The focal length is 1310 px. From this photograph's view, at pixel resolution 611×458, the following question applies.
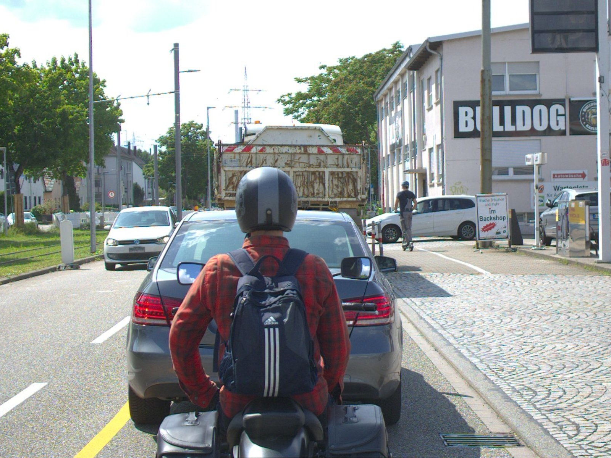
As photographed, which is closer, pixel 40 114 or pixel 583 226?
pixel 583 226

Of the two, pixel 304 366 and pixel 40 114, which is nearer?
pixel 304 366

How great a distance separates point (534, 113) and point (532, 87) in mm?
1009

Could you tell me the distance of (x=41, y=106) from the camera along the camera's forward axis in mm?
71904

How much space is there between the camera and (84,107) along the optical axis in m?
77.3

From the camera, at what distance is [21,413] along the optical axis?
961 cm

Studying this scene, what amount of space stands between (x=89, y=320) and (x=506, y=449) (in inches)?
376

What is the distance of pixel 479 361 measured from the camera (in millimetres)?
12474

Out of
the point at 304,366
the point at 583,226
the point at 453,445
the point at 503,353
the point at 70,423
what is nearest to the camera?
the point at 304,366

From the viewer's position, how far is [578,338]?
13944 mm

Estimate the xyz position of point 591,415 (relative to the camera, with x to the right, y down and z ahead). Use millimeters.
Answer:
(2021, 1306, 9221)

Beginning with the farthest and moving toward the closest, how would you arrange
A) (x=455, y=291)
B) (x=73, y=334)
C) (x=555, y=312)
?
(x=455, y=291)
(x=555, y=312)
(x=73, y=334)

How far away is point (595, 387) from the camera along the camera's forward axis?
10407mm

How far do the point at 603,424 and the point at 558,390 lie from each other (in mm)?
1511

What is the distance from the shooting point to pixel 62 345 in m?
14.1

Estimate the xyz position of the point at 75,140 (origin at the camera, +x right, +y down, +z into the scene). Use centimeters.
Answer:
(-1318, -505, 7500)

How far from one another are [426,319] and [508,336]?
8.07 ft

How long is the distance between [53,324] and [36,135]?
59327 millimetres

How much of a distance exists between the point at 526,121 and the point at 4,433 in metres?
42.3

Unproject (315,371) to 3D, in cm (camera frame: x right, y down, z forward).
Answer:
(3, 49, 457)

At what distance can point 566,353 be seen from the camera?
41.3ft

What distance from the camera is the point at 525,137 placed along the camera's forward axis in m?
49.5
